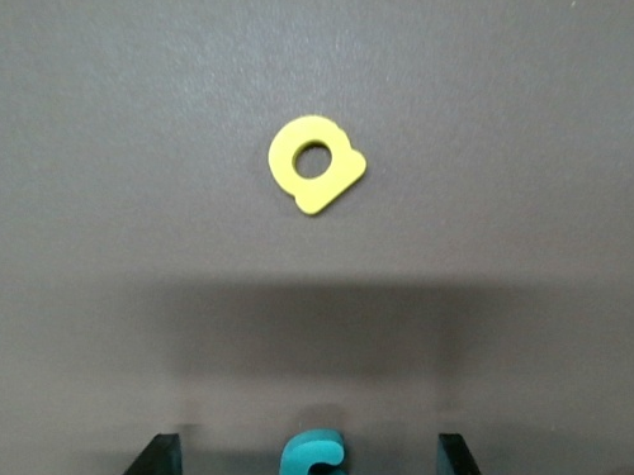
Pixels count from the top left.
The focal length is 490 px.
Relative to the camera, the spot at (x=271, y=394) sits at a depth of 158 mm.
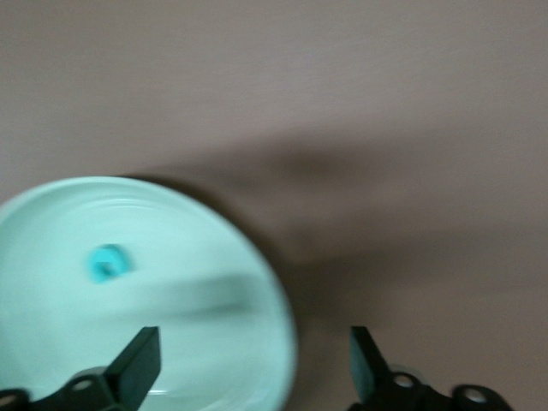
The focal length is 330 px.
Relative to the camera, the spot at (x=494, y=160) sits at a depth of 178 mm.
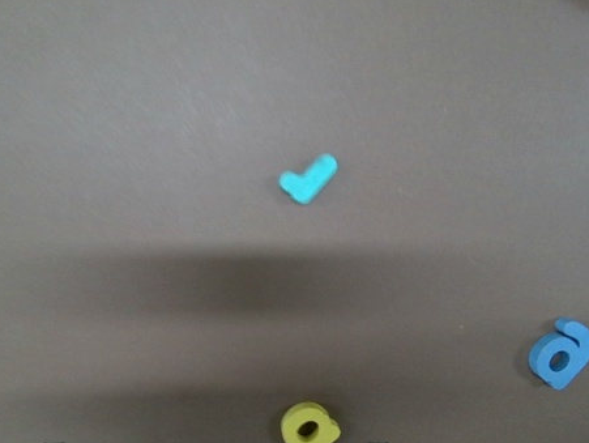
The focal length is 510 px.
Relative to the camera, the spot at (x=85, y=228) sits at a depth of 228 mm.
